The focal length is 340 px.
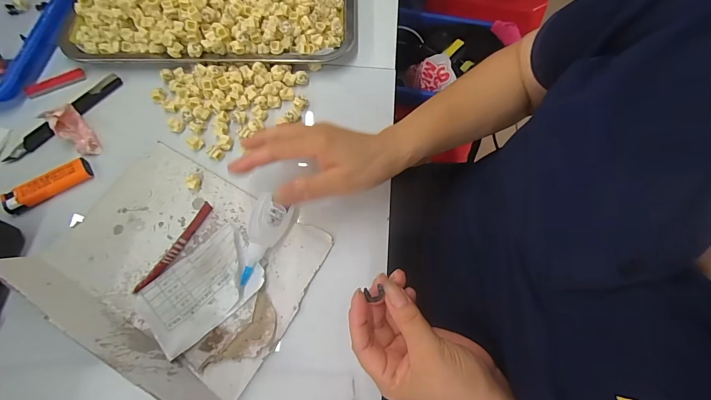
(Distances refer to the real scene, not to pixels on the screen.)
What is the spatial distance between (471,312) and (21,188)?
53.1 centimetres

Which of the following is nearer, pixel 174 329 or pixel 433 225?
pixel 174 329

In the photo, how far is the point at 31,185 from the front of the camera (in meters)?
0.348

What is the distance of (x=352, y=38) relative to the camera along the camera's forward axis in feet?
1.387

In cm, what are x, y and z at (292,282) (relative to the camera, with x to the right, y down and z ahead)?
(-6.0, 7.8, 32.3)

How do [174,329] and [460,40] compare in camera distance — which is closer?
[174,329]

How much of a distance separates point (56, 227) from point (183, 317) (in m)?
0.171

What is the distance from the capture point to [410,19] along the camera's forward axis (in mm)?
760

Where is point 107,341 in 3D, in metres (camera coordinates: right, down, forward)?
(-0.195, 0.111, 0.269)

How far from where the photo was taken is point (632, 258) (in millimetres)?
184

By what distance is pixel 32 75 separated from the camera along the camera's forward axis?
15.98 inches

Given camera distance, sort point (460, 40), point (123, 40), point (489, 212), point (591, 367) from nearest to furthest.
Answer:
point (591, 367) → point (123, 40) → point (489, 212) → point (460, 40)

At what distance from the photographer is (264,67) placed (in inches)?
15.85

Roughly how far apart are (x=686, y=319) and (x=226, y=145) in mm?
383

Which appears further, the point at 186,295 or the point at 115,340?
the point at 186,295

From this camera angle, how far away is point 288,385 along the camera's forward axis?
0.290 meters

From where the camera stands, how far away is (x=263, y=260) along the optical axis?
1.072 ft

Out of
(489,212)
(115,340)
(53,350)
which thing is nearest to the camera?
(115,340)

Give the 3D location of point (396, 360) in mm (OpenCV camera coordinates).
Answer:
(31, 122, 259)

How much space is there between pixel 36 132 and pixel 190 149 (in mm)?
173

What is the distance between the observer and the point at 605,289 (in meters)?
0.196

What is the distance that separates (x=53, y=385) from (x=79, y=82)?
33.4 centimetres

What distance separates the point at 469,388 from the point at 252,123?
0.321 m
